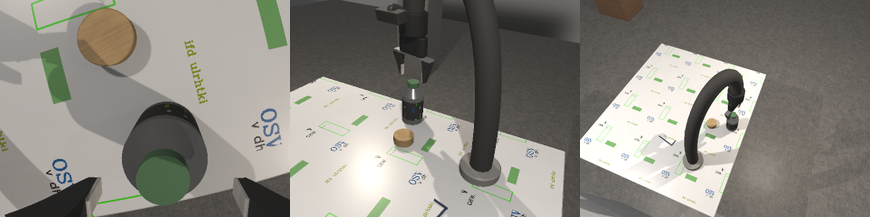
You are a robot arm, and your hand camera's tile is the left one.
Input: How far is the cylinder at (107,37) from me, looking through this camera in m?
Output: Depth: 0.249 m.
Input: Could you estimate how far the bottle at (165,153) is from the camera in m?
Output: 0.165 m or so.
Input: Let me know the depth of the point at (221,149). [m]
Output: The camera is 0.277 m from the point at (221,149).
Input: Under 0.11 m from the camera, the point at (61,121)? (yes/no)
Output: no
Input: Depth check: which is nearer the camera, the point at (125,206) or the point at (161,144)?
Output: The point at (161,144), it seems.
Input: What's the z-distance of the point at (286,156) from the camera in m?
Output: 0.272 m.
Input: whats closer to the camera the point at (151,177) or the point at (192,75)
Output: The nearer one is the point at (151,177).
